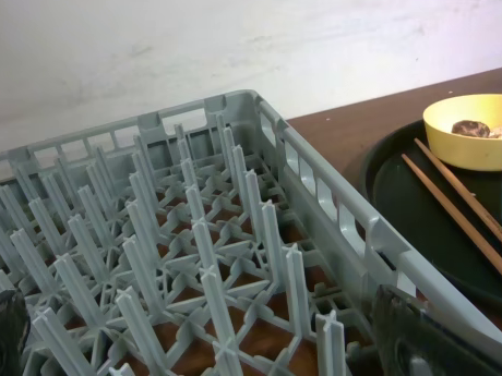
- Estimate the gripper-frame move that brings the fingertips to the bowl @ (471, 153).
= Right 28.2 centimetres, down 6.3 centimetres, forward 27.3 centimetres
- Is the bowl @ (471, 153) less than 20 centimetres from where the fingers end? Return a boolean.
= False
